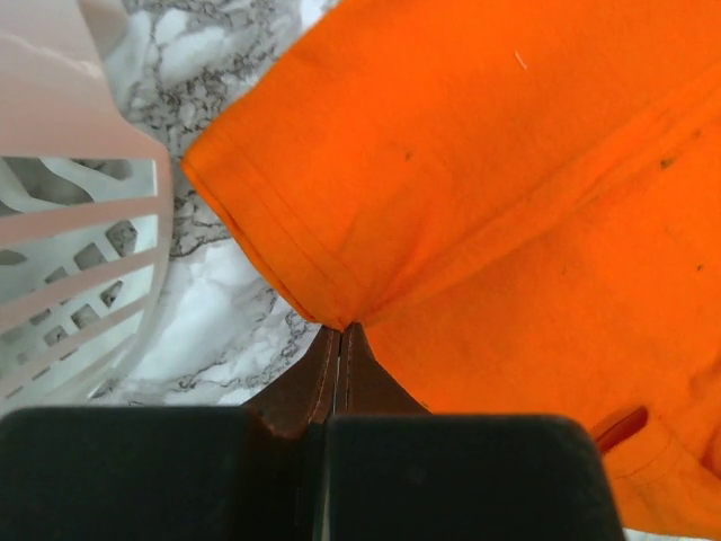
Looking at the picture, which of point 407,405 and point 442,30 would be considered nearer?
point 407,405

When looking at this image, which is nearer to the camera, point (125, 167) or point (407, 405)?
point (407, 405)

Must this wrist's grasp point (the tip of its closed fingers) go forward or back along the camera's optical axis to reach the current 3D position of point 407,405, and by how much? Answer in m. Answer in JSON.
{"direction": "back", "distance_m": 0.069}

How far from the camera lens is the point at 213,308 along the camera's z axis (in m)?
0.215

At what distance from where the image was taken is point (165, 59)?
188 millimetres

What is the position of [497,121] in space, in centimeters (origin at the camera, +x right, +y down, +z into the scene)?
(5.3, -6.2, 17.5)

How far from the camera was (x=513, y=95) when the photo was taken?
6.80 inches

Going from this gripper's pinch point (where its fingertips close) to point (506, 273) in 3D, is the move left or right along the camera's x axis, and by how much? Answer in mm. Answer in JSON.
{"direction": "right", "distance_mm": 69}

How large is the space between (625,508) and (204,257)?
8.96 inches

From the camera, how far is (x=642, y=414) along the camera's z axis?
19.6cm

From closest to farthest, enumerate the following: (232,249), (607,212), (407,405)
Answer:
1. (407,405)
2. (607,212)
3. (232,249)

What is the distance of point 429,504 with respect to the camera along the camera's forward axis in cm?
3.0

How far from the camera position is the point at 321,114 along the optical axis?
0.180 m

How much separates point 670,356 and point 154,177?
0.753 feet

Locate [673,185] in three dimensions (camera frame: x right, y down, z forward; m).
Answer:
(0.125, -0.036, 0.176)

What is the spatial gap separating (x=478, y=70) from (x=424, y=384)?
5.40 inches

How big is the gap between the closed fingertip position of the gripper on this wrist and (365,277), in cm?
4.5

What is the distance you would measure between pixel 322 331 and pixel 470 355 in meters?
0.095

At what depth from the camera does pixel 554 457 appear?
0.031 m

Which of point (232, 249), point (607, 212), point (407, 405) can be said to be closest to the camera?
point (407, 405)

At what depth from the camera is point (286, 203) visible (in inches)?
7.36

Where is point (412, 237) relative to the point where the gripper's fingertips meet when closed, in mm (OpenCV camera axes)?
(27, -35, 38)

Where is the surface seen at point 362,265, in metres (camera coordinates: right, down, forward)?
(-0.001, -0.004, 0.189)

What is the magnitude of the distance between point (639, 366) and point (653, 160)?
0.292ft

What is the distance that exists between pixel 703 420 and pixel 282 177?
0.704ft

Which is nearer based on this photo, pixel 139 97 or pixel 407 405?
pixel 407 405

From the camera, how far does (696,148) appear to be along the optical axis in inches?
6.77
